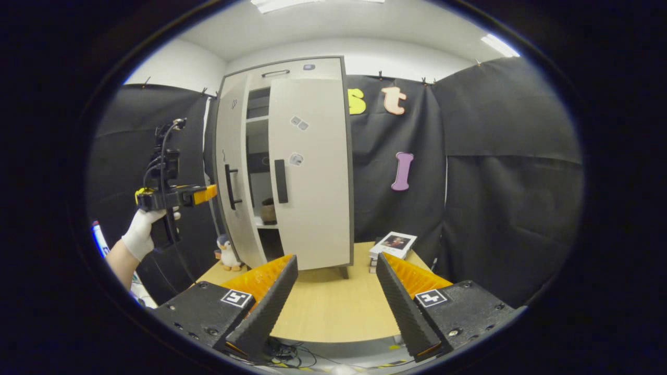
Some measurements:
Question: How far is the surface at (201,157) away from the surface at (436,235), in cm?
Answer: ~193.5 cm

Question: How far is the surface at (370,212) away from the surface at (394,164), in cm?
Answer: ~42.0 cm

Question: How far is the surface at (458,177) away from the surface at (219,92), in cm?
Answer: ~143.1 cm

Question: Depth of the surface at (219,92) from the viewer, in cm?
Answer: ~43.6 cm

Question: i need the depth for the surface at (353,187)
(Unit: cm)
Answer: ~57.4 cm

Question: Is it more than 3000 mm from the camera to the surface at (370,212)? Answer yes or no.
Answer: no

